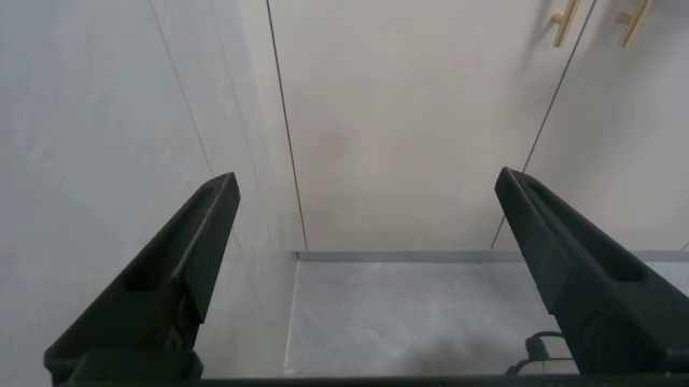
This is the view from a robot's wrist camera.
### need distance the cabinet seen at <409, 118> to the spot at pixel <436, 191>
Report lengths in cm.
The distance is about 17.1 cm.

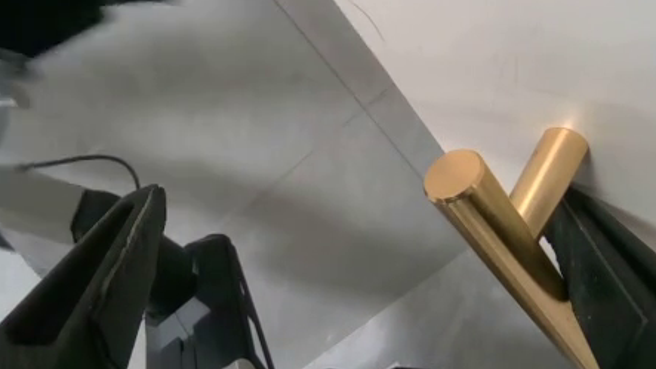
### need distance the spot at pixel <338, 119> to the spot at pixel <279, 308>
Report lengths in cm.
The distance is about 38.8 cm.

